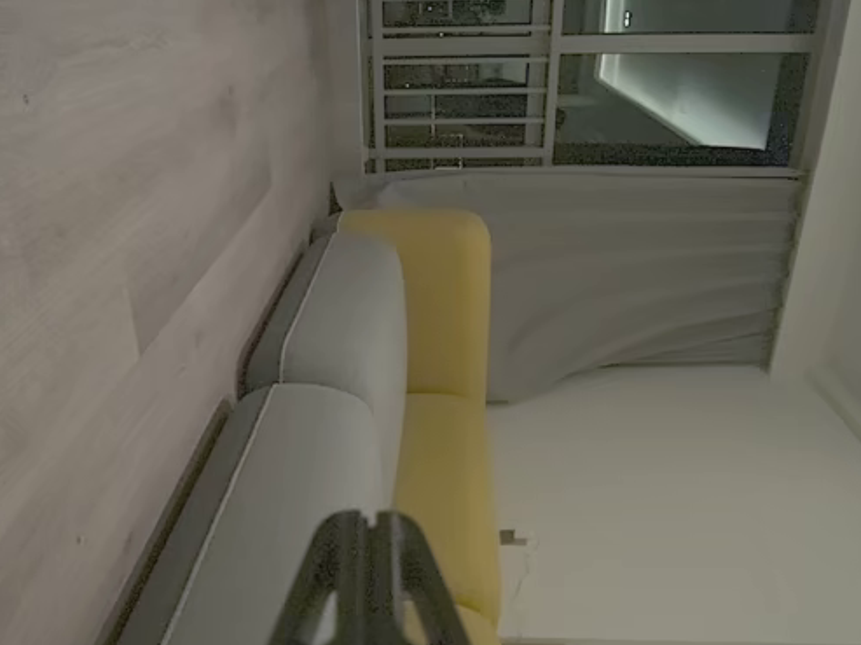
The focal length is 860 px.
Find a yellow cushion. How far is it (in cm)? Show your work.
Position in the image: (439, 236)
Edge pixels: (415, 210), (415, 390)
Apparent size = 390 - 210 = 180 px
Real size ~ 64.1 cm
Depth = focal length * real size / apparent size = 860 * 64.1 / 180 = 306.3 cm
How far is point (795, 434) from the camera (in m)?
3.647
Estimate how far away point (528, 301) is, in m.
3.811
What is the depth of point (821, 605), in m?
2.675
